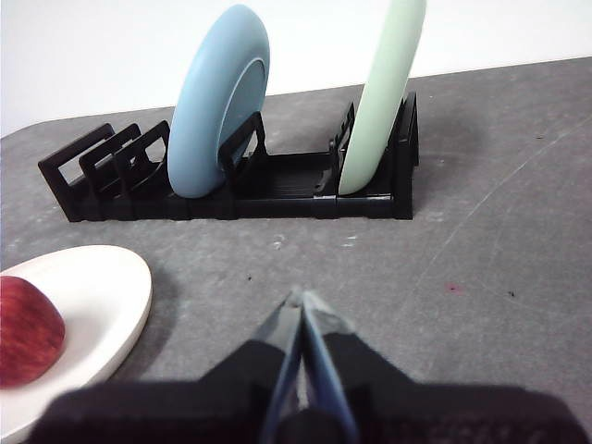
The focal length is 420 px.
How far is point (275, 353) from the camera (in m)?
0.09
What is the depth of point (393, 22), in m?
0.29
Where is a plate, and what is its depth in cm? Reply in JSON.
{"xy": [102, 296], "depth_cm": 35.6}
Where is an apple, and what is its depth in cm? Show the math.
Position in the image: (27, 343)
Endpoints: (32, 285), (32, 381)
Size in the image = 381 - 285 = 96 px
Physical size ≈ 6.5 cm
Depth = focal length × physical size / size in the image = 420 × 6.5 / 96 = 28.4 cm
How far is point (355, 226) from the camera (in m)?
0.38
